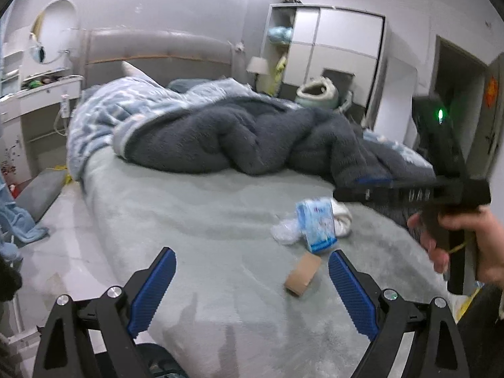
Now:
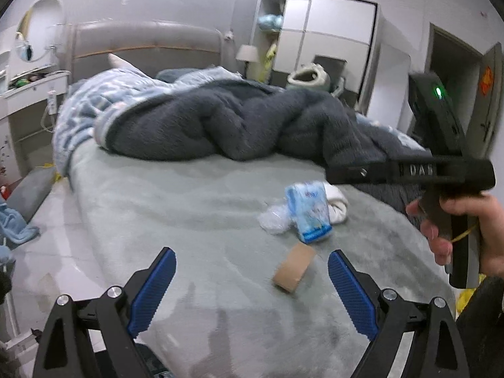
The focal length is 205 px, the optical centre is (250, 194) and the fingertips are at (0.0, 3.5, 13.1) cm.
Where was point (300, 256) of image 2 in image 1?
[308, 265]
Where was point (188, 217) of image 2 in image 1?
[206, 227]
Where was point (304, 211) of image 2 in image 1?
[313, 225]
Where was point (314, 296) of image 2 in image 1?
[319, 300]
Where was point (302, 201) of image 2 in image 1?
[311, 216]
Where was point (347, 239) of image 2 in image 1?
[351, 251]
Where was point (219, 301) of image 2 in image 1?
[235, 303]
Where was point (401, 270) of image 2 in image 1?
[399, 279]
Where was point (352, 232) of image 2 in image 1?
[356, 244]
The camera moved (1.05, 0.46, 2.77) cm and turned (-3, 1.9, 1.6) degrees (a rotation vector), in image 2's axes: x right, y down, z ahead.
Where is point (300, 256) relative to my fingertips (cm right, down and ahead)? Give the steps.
In image 1: (308, 265)
Lens distortion: small
With the camera's turn undone = (308, 265) rotated by (3, -1.9, -1.6) degrees = (302, 251)
Shift in y = 251 - 256 = -5 px, too small to triangulate
Estimated depth: about 17.6 cm
Right of the camera: about 4.5 cm
Down from the camera: about 5.7 cm
From the fingertips = (right, down, depth) - fingertips = (4.5, 5.7, 17.6) - (0.0, 3.5, 13.1) = (4.5, 2.2, 4.5) cm
Is that point where the fingertips would close? no
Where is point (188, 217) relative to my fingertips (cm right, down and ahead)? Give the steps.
In image 1: (206, 227)
Lens distortion: too large to triangulate
Estimated depth: about 25.7 cm
Right of the camera: about -8.2 cm
Down from the camera: about 3.0 cm
From the fingertips = (right, down, depth) - fingertips = (-8.2, 3.0, 25.7) - (0.0, 3.5, 13.1) = (-8.2, -0.5, 12.6) cm
Is that point where the fingertips would close? no
